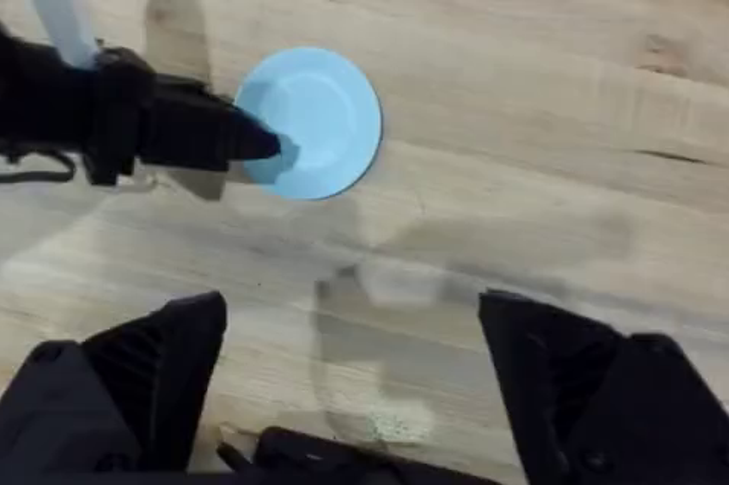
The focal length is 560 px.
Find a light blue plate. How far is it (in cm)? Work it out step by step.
Location: (305, 92)
Opposite edges: (299, 48), (321, 197)
Size in the image = √((321 - 299)² + (197 - 48)²) = 151 px
Real size ≈ 11.4 cm
Distance = focal length × real size / size in the image = 560 × 11.4 / 151 = 42.3 cm
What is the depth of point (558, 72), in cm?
41.9
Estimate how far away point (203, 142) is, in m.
0.33
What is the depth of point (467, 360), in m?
0.44
